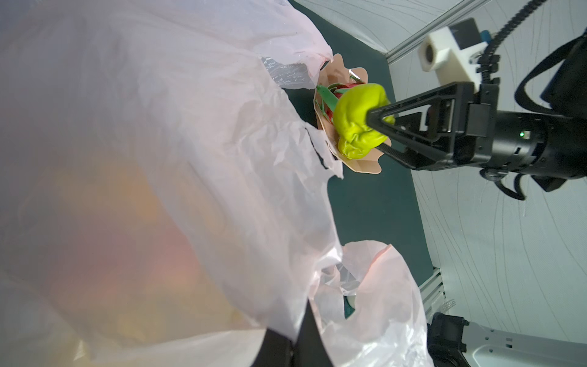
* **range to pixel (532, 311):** 54.3cm
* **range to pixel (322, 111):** 39.5cm
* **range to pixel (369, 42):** 66.7cm
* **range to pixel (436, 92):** 20.4cm
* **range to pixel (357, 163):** 45.6cm
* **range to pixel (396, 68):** 74.2cm
